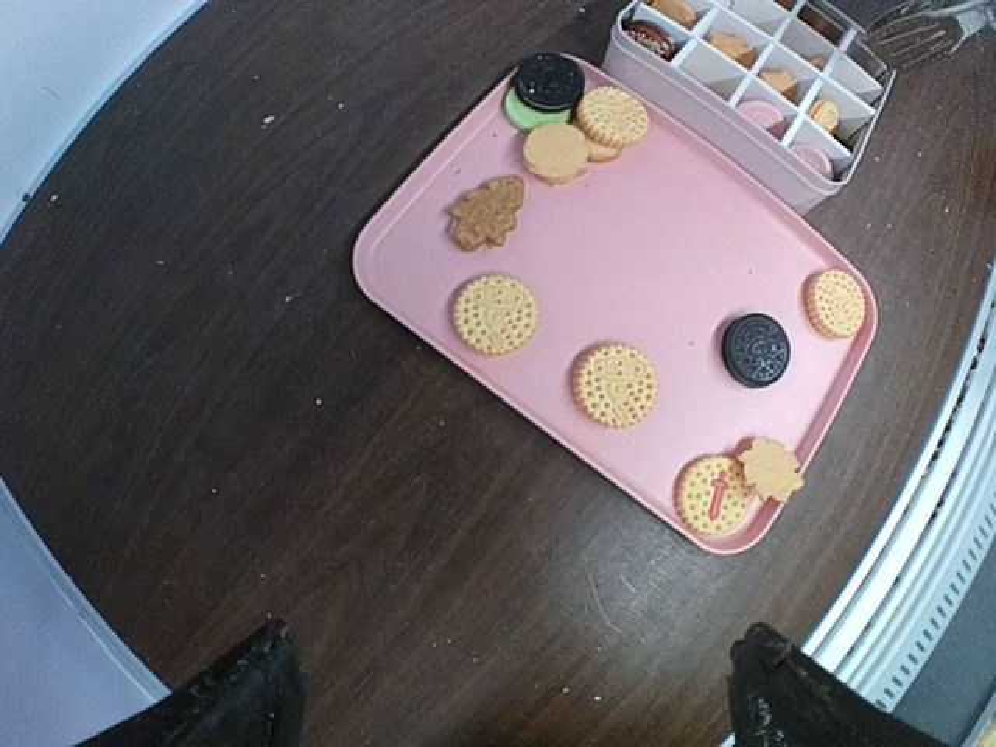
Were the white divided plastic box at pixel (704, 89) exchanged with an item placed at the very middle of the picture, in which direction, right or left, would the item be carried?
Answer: right
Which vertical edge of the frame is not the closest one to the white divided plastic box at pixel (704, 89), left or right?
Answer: left
